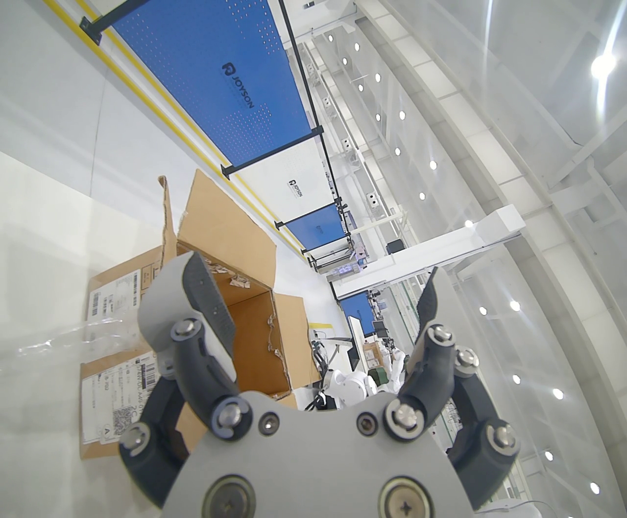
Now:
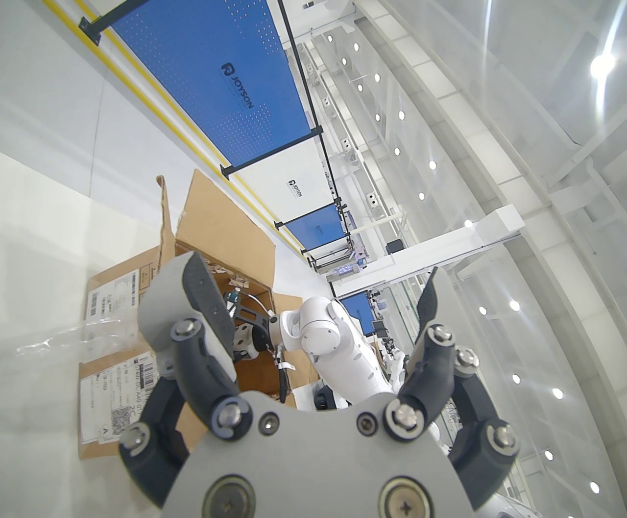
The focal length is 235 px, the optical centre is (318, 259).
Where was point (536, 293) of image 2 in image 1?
[536, 293]
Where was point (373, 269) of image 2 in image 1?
[373, 269]
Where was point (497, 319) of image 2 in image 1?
[497, 319]
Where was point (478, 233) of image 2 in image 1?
[478, 233]
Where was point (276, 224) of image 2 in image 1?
[276, 224]
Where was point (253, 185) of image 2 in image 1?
[254, 185]
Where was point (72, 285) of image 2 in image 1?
[73, 285]
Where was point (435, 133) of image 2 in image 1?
[435, 133]
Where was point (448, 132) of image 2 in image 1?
[449, 132]
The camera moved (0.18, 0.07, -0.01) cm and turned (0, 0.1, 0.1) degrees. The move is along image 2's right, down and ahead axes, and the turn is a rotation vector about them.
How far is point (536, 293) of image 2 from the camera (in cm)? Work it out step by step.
In image 1: (536, 293)
Lens distortion: too large to triangulate
Depth by eye: about 467.9 cm
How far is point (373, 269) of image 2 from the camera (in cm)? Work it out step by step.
In image 1: (373, 269)
Lens distortion: small
Without the rotation = (373, 269) rotated by (0, -0.1, -0.1) degrees = (373, 269)
Disparity in x = 373 - 373 = 0 px, too small to triangulate
Depth by eye: about 566.9 cm
